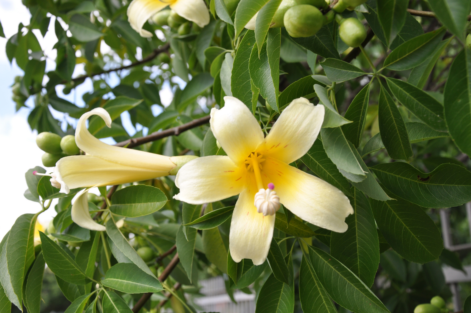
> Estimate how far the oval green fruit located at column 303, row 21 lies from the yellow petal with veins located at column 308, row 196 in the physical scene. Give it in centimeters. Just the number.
11.2
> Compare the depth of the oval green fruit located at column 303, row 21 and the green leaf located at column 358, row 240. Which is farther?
green leaf
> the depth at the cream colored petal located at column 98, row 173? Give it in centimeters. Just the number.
35.0
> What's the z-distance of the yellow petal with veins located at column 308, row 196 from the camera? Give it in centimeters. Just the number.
28.3
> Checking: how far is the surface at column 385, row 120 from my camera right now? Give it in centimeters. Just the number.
30.0
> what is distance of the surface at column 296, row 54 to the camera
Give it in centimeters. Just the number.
49.0
